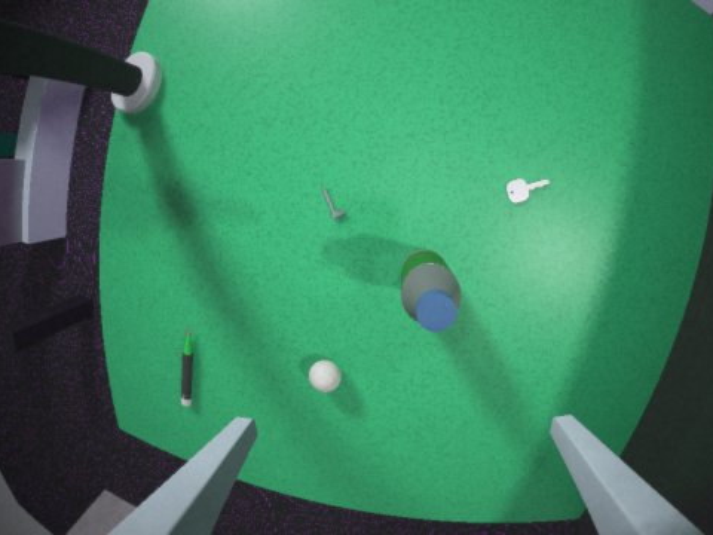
> Is it more than 30 cm from the camera to the ball seen at column 324, row 376?
a. Yes b. No
a. Yes
> What's the depth of the marker seen at column 186, row 372 in this frame?
a. 22.2 cm b. 10.9 cm c. 45.4 cm
c. 45.4 cm
> Which of the hex key seen at column 331, row 205 and the bottle seen at column 425, row 281 is at the greater distance from the camera?
a. the hex key b. the bottle
a. the hex key
> Out of the point at column 428, row 26 and the point at column 534, row 338, which one is the farther away?
a. the point at column 534, row 338 b. the point at column 428, row 26
a. the point at column 534, row 338
> Say how far the marker seen at column 186, row 372 is from the point at column 428, row 26.
a. 33.9 cm b. 55.6 cm
b. 55.6 cm
> How far is the hex key seen at column 331, row 205 to the point at column 566, row 45?
a. 36.0 cm b. 209.8 cm c. 64.8 cm d. 116.6 cm
a. 36.0 cm
> From where the camera stands, is the point at column 473, row 54 or the point at column 153, row 459 closer?
a. the point at column 473, row 54 b. the point at column 153, row 459
a. the point at column 473, row 54
> camera to the point at column 566, row 45 longer than camera to the point at column 235, row 495?
a. Yes b. No
b. No
